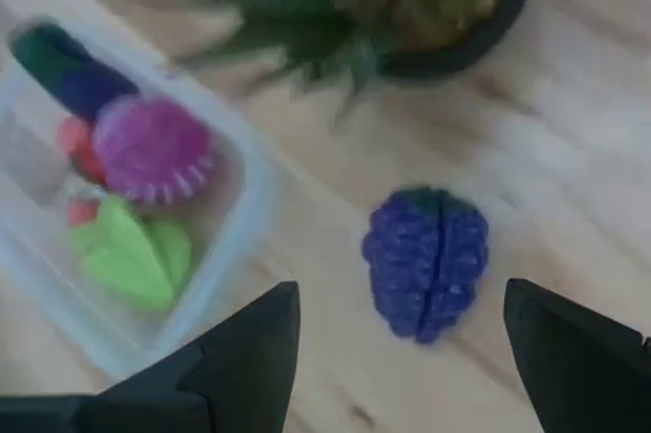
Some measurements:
Prompt: is the purple grapes left of the jaws
Return JSON.
Response: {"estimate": false}

